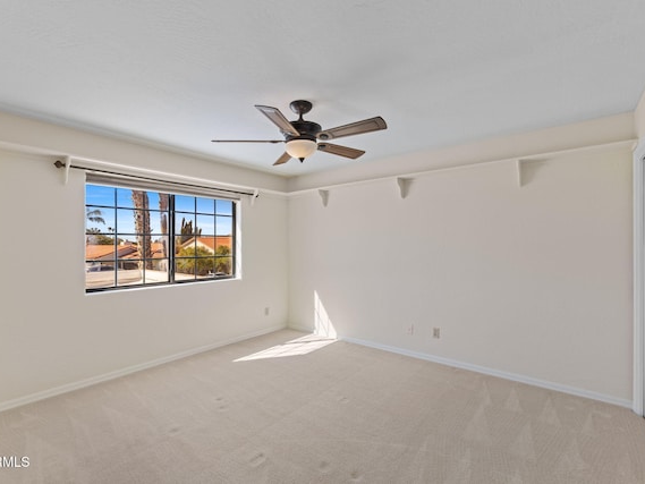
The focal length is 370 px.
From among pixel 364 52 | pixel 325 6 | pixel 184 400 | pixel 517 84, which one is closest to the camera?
pixel 325 6

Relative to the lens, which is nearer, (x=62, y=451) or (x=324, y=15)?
(x=324, y=15)

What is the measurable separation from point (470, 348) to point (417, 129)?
2.23m

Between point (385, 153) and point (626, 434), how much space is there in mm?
3126

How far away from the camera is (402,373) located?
3.66m

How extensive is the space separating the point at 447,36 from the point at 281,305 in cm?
415

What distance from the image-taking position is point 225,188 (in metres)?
4.58

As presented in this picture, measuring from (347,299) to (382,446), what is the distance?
2377mm

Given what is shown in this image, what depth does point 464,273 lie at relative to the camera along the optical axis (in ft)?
12.6

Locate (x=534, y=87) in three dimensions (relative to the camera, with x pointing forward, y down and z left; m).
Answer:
(2.59, -1.06, -1.46)

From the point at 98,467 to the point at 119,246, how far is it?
2.19 m

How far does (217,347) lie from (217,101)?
9.57ft

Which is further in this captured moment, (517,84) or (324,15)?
(517,84)

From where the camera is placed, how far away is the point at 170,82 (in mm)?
2400

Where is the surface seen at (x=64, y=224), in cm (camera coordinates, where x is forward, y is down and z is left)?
(319, -15, 229)

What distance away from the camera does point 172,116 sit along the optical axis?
2963 mm

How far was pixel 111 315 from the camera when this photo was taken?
350cm

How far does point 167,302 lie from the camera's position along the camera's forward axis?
3.97 m

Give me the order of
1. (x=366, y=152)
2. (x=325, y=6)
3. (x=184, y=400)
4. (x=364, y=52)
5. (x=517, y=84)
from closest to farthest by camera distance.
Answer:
(x=325, y=6)
(x=364, y=52)
(x=517, y=84)
(x=184, y=400)
(x=366, y=152)

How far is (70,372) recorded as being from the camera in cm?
320

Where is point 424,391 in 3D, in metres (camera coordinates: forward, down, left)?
(3.25, 1.30, -0.89)

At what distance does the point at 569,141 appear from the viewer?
10.8ft

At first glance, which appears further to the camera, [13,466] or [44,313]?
[44,313]
